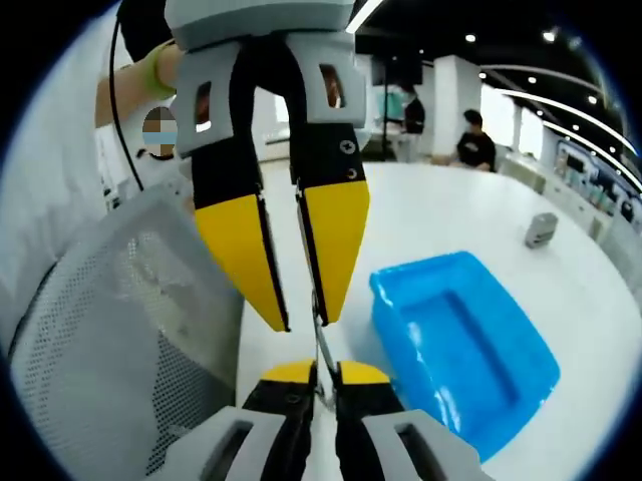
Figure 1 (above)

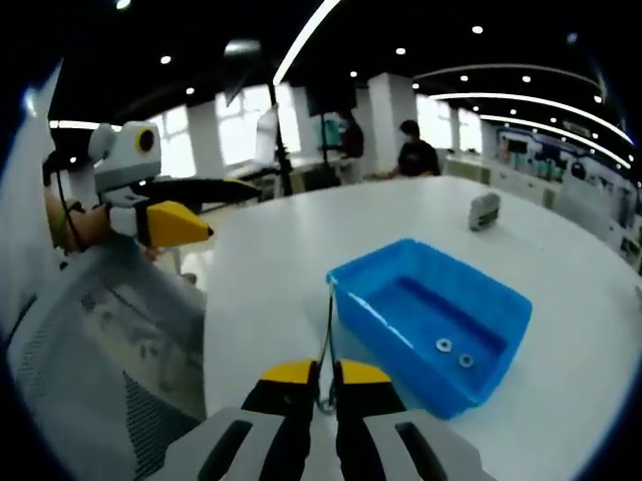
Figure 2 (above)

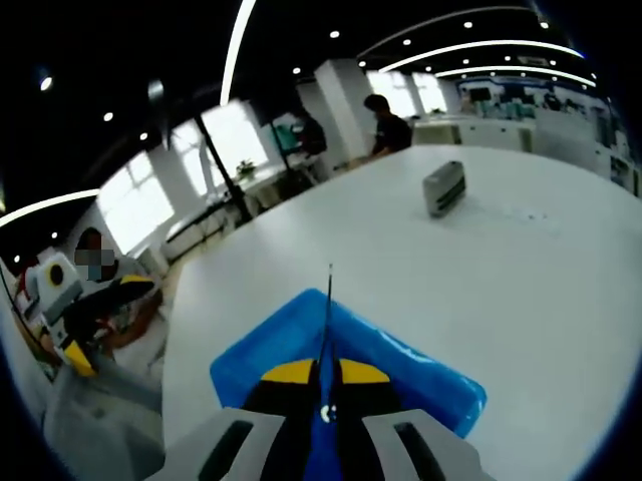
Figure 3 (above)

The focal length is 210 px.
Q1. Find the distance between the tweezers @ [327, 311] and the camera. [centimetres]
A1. About 17.7 centimetres.

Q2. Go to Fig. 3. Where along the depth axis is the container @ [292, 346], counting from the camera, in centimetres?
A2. About 18.8 centimetres.

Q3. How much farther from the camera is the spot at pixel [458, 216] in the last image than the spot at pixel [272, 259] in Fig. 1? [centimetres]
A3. 22.9 centimetres.

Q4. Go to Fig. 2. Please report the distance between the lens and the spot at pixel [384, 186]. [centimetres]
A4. About 74.1 centimetres.

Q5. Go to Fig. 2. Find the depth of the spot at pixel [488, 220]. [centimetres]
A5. About 35.7 centimetres.

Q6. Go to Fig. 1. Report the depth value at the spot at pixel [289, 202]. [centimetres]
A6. About 42.6 centimetres.

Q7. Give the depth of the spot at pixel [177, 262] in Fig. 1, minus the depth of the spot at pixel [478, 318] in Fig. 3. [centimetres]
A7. 2.5 centimetres.

